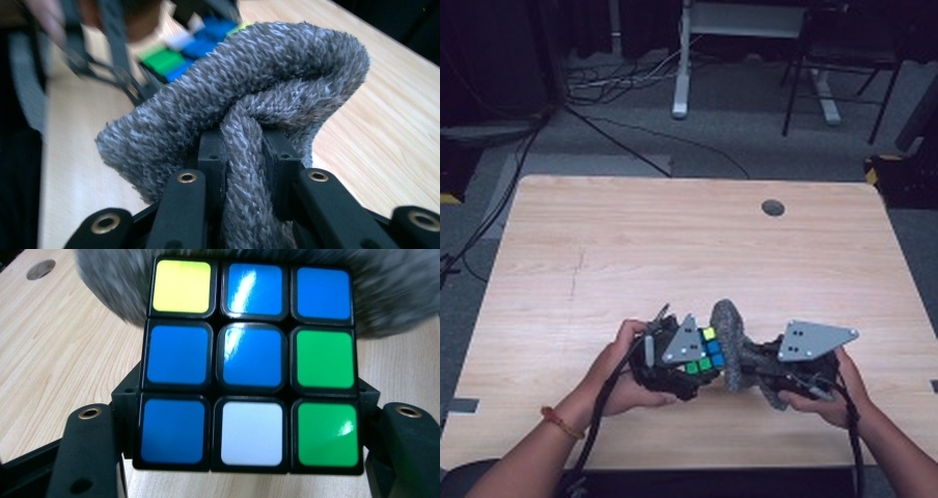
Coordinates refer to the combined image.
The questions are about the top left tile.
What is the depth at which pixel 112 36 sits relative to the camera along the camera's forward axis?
0.133m

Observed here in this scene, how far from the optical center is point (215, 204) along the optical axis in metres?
0.073

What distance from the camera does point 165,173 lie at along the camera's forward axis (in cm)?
8.6

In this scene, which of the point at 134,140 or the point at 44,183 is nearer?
the point at 134,140

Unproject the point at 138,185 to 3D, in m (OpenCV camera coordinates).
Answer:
(-0.031, 0.023, 0.085)

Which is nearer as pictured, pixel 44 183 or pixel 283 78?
pixel 283 78

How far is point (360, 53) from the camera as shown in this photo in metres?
0.085

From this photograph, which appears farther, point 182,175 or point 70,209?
point 70,209

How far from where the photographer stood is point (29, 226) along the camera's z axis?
0.738ft

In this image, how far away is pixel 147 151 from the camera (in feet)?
0.263

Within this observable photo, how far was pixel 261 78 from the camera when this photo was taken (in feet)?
0.272

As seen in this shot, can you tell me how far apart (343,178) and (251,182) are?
0.193 m

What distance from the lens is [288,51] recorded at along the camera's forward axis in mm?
80

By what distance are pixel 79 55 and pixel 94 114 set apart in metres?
0.108

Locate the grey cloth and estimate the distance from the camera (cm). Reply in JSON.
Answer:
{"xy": [244, 104], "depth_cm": 8.6}

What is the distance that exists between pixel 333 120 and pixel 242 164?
0.243 meters

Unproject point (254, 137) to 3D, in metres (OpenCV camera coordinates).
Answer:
(0.013, 0.004, 0.083)

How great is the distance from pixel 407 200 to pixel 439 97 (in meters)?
0.224
